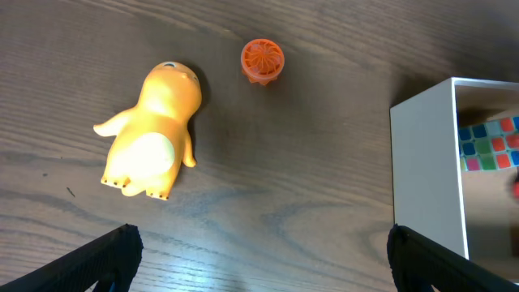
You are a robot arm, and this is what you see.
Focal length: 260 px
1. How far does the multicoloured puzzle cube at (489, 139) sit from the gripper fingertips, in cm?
approx. 33.4 cm
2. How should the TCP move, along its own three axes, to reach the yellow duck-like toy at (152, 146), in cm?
left: 9.9 cm, down: 3.3 cm, forward: 14.4 cm
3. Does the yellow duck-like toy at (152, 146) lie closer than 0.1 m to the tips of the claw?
no
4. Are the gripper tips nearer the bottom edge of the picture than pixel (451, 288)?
no
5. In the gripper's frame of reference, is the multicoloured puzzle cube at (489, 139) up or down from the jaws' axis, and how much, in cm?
down: 5.1 cm
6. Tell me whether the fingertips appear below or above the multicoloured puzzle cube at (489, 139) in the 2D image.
below
